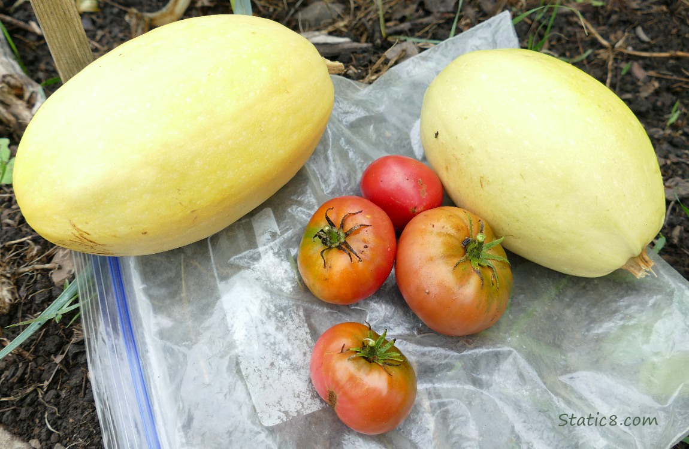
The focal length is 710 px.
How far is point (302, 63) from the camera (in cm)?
45.7
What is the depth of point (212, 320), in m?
0.471
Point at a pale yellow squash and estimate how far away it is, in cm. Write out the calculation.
Location: (174, 136)
Opposite edges: (22, 208), (322, 62)
Span in the image = sqrt((322 - 22)**2 + (208 - 62)**2) = 334 px
True span ~ 19.9 cm
Distance = focal length * true span / span in the image = 710 * 19.9 / 334 = 42.3 cm
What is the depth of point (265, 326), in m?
0.474
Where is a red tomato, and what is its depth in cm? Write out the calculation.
Location: (453, 271)
Opposite edges: (423, 212), (480, 329)
Span in the image = sqrt((480 - 423)**2 + (329 - 212)**2) = 130 px
True span ~ 8.1 cm
Distance = focal length * true span / span in the image = 710 * 8.1 / 130 = 44.2 cm
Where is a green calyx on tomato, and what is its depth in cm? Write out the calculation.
Location: (481, 252)
Opposite edges: (467, 214), (496, 288)
Span in the image = sqrt((496 - 467)**2 + (288 - 214)**2) = 79 px
True span ~ 4.9 cm
Distance = focal length * true span / span in the image = 710 * 4.9 / 79 = 44.0 cm
